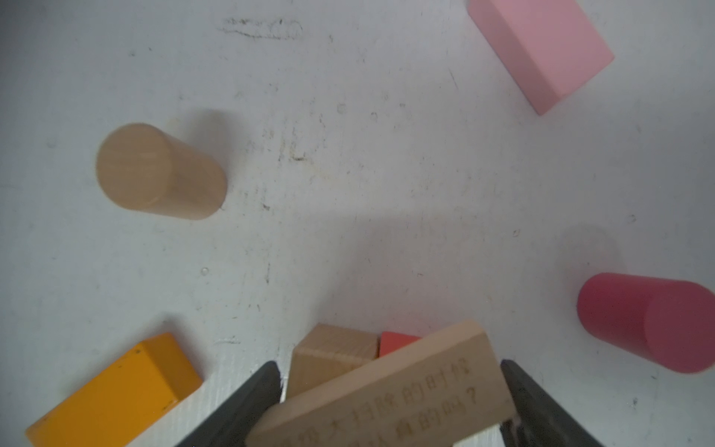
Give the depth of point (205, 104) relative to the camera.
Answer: 11.8 centimeters
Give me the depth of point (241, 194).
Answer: 11.5 centimeters
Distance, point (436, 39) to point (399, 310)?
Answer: 12.1 centimeters
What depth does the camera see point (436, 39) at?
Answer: 11.9 centimeters
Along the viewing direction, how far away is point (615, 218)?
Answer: 11.4 centimeters
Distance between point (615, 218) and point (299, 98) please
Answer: 15.5 centimeters
